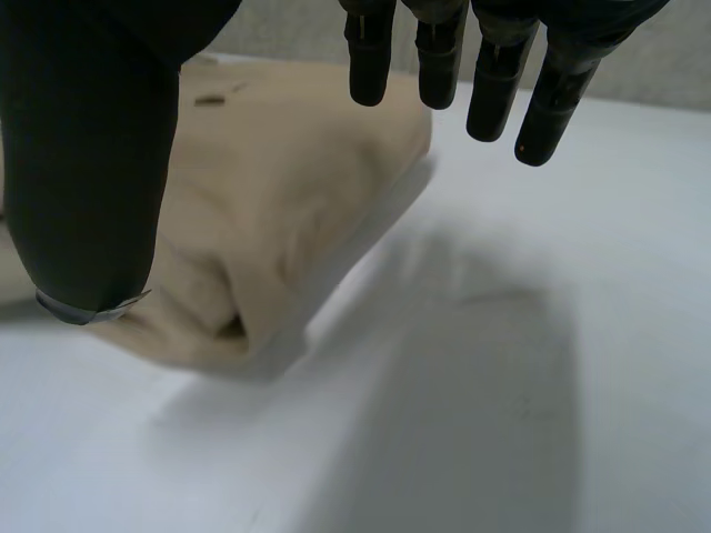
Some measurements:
Between point (700, 180) and point (286, 485), the one that lies farther from the camera is point (700, 180).
From the viewpoint of this photo, point (688, 59) is 19.9 in away.
Comparing how far point (666, 353) and point (661, 70) are from the camera, the farther is point (661, 70).
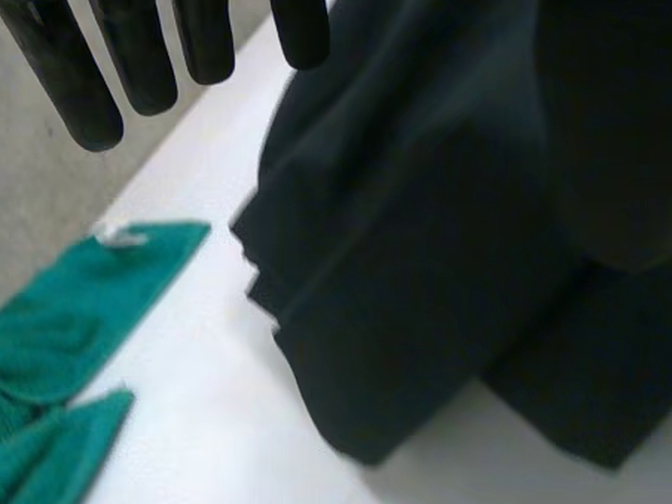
Between point (217, 455) and point (150, 304), the one that lies farther from the camera is point (150, 304).
From the viewpoint of this photo, point (144, 198) is 22.0 in away.
Comparing how far point (33, 98) and point (561, 454) are from the camera, the farther is point (33, 98).
